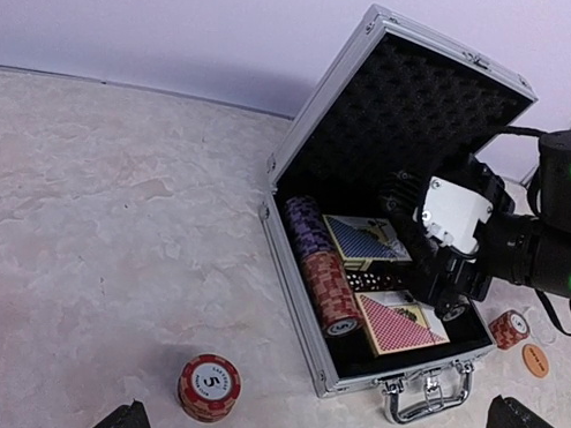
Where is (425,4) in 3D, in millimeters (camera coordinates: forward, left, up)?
(521, -200, 311)

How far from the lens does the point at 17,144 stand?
365mm

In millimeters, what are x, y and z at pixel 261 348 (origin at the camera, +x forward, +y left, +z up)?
(316, 20, -108)

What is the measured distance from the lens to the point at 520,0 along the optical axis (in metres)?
0.53

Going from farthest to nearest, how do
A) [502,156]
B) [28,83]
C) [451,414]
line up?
[502,156], [28,83], [451,414]

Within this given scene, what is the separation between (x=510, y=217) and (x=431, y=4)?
0.39m

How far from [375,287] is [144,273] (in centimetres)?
21.2

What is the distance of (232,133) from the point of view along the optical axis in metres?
0.52

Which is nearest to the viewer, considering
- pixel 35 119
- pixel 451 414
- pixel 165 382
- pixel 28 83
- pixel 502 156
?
pixel 165 382

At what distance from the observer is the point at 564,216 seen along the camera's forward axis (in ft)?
0.76

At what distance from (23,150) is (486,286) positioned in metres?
0.47

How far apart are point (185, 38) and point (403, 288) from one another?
418 millimetres

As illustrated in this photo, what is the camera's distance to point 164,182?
409mm

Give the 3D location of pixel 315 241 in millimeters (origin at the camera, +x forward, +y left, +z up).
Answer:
(367, -27, -25)

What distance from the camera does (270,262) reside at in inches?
15.19

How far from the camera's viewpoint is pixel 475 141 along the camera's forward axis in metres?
0.39

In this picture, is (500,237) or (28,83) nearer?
(500,237)

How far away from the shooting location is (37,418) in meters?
0.21

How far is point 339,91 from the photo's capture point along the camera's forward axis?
30.6 cm

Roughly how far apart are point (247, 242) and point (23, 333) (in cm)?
22.1

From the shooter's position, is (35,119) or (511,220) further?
(35,119)

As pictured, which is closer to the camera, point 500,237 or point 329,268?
point 500,237

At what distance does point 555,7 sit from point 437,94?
1.562ft
